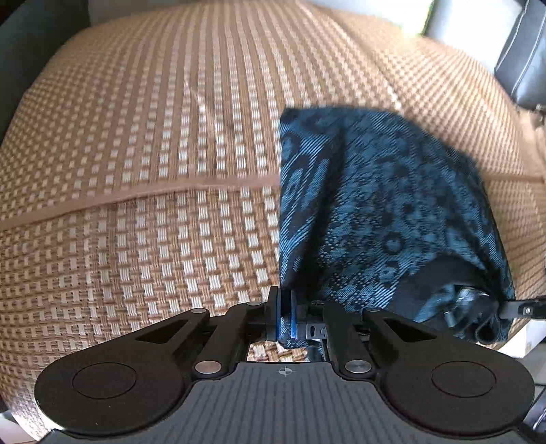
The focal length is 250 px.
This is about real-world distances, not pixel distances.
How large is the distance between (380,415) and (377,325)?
3.7cm

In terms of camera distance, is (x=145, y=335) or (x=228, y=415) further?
(x=145, y=335)

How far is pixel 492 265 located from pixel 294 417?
0.255m

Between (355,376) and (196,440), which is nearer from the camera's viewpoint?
(196,440)

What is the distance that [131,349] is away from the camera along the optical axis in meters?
0.061

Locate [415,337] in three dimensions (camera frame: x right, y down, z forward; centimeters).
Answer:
(4.6, 3.6, 7.1)

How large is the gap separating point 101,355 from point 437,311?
8.63 inches

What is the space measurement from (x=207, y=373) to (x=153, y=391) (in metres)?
0.016

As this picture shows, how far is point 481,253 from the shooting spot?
0.187 meters

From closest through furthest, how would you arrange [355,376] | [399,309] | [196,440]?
[196,440] → [355,376] → [399,309]

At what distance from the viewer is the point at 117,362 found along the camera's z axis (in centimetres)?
5.4

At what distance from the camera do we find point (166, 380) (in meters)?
0.052

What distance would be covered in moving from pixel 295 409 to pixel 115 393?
45 millimetres

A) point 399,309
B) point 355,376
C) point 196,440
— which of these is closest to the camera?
point 196,440

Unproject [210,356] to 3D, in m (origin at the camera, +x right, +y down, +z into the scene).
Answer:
(-0.019, 0.036, 0.064)

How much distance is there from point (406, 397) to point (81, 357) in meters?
0.090

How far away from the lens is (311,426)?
0.137 feet

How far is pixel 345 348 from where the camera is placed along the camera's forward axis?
0.066 m

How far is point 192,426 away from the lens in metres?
0.040

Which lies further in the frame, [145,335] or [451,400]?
[145,335]

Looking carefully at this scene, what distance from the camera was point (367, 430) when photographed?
39 mm

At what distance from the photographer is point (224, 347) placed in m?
0.068

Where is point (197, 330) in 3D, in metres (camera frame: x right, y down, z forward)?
(-0.027, 0.033, 0.077)
